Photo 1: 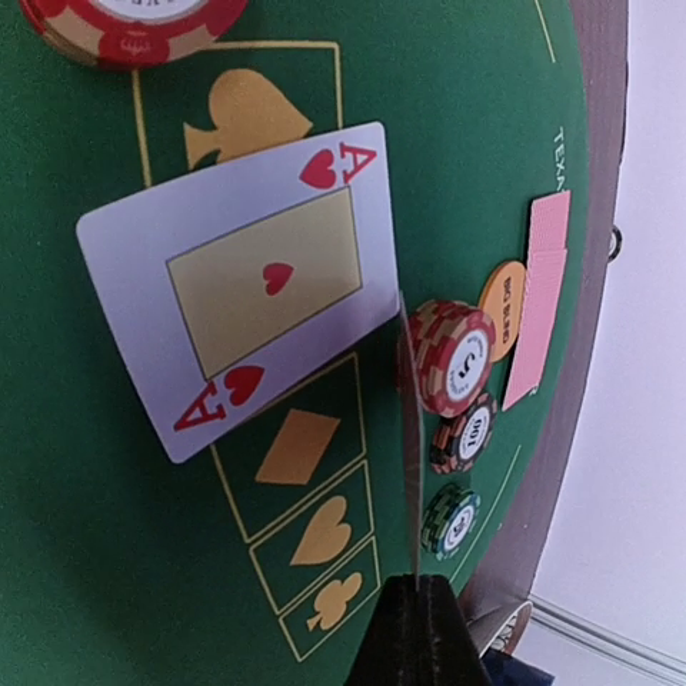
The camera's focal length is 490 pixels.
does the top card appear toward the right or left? left
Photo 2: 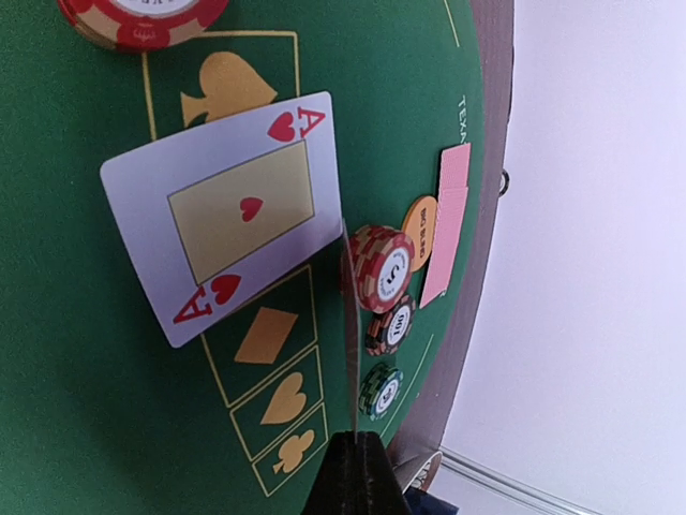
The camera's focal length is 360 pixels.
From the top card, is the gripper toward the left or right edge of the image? right
